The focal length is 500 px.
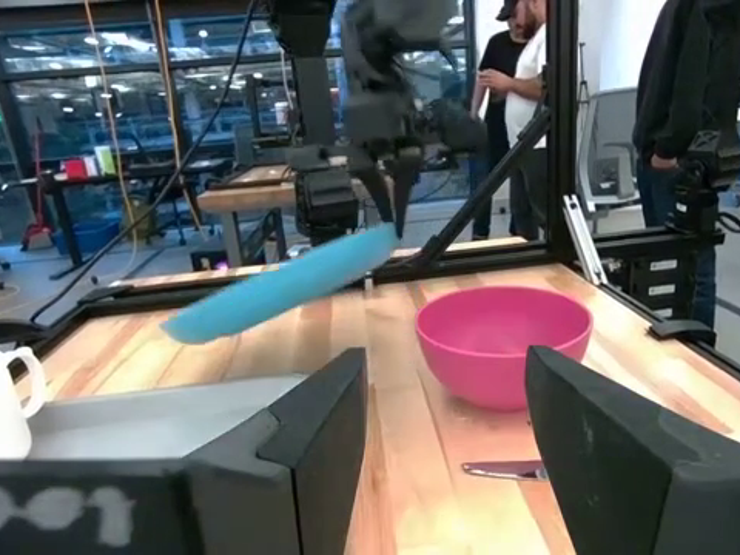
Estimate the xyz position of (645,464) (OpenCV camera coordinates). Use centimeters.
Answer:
(3.5, 2.4, 6.1)

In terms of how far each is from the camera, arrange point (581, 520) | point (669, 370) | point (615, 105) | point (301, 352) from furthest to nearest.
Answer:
point (615, 105) > point (301, 352) > point (669, 370) > point (581, 520)

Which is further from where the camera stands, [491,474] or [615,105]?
[615,105]

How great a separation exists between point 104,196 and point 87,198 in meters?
0.127

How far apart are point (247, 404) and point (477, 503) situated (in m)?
0.229

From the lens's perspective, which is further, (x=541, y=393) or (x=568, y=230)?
(x=568, y=230)

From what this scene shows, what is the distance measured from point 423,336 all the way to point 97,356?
42.7 cm

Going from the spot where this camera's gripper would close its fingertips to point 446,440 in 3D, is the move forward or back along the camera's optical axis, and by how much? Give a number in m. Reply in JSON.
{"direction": "forward", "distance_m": 0.296}

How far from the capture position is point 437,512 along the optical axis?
1.084 ft

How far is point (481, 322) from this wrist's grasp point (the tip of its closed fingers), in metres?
0.405

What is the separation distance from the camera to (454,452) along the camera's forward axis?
38.8cm

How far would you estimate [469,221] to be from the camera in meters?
0.804

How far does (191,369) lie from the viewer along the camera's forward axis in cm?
57.0

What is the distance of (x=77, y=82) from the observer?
3910 mm

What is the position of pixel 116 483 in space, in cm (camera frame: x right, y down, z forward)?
(-1.8, 1.5, 3.7)

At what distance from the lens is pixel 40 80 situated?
392.2cm

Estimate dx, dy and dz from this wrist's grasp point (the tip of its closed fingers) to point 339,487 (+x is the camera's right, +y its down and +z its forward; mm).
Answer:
(-23, 13, -29)

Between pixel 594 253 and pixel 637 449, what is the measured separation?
75.4 centimetres

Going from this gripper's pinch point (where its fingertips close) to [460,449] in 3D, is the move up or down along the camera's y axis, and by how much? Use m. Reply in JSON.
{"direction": "down", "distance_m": 0.116}

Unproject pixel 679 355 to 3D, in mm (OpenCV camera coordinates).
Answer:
(314, 79, 482)

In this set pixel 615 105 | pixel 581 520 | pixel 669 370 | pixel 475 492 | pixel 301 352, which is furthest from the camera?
pixel 615 105

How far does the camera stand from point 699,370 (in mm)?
449

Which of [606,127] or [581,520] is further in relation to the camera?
[606,127]

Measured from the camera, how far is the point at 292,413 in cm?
7.4

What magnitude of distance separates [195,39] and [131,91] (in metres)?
0.616

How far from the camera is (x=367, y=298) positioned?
75.1cm

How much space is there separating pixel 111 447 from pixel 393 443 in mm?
238
